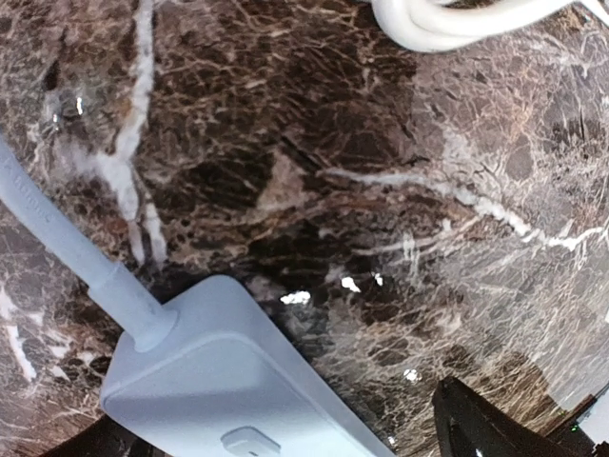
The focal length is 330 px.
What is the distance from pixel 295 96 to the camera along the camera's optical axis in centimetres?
7.1

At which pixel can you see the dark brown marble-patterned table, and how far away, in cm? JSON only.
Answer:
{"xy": [314, 190], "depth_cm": 8.1}

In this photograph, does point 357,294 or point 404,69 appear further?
point 357,294

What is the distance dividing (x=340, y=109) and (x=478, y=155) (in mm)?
49

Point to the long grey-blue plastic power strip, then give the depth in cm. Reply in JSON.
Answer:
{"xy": [224, 381], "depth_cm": 6.2}

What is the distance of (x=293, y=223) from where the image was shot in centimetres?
8.3

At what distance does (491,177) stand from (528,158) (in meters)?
0.021

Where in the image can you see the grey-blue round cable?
(57, 224)

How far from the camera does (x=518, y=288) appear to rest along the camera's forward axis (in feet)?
0.401

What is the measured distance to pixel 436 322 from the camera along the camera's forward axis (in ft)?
0.372

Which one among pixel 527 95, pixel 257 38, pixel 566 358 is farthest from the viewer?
pixel 566 358

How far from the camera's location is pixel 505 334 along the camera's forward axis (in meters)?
0.134

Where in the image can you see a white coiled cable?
[447, 19]

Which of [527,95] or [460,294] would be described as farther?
[460,294]

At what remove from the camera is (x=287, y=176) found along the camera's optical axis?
3.06 inches

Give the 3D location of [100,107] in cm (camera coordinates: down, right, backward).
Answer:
(-2.7, -4.4, -6.0)

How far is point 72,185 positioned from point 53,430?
0.109 meters

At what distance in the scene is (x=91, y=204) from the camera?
0.068 meters

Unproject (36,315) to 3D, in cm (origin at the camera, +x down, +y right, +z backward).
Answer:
(2.6, -7.7, -7.3)

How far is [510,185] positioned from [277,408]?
10.3cm

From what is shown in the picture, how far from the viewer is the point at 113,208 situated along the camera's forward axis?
7.0 centimetres
